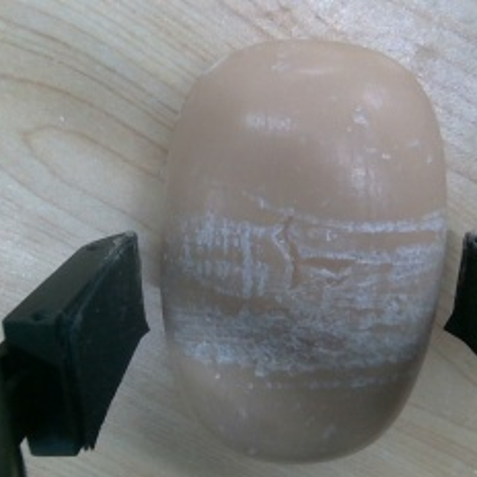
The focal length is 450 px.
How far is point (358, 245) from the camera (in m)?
0.072
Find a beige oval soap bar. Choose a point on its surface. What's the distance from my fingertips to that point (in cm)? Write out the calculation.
Where the fingertips would meet: pixel (309, 280), depth ≈ 11.2 cm
Beige oval soap bar: pixel (307, 247), depth ≈ 7.2 cm
Forward = object depth - fingertip depth = 7.2 - 11.2 = -4.0 cm
Right of the fingertips ≈ -0.4 cm
Down from the fingertips ≈ -0.8 cm
Total distance = √(forward² + right² + down²) = √((-4.0)² + (-0.4)² + (-0.8)²) = 4.1 cm
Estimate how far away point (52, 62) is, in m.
0.097
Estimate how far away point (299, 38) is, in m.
0.096
